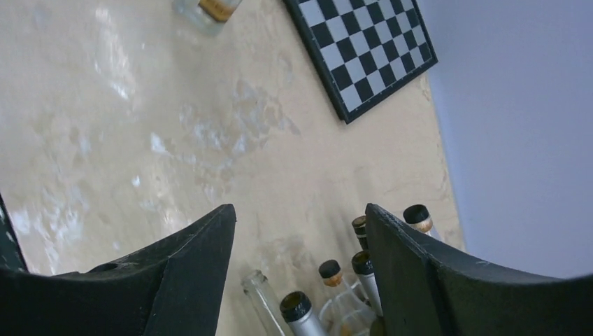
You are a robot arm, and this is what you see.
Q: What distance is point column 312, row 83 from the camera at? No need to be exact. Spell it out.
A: Four hundred seventy-nine millimetres.
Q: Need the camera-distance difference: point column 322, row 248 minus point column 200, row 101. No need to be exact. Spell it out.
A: Eighty-seven millimetres.
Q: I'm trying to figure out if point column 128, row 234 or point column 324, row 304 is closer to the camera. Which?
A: Point column 128, row 234.
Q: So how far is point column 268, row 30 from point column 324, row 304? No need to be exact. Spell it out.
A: Four hundred sixteen millimetres.
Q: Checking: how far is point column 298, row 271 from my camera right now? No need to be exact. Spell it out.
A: Four hundred forty-one millimetres.
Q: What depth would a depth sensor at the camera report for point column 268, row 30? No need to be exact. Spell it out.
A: Four hundred forty-one millimetres.
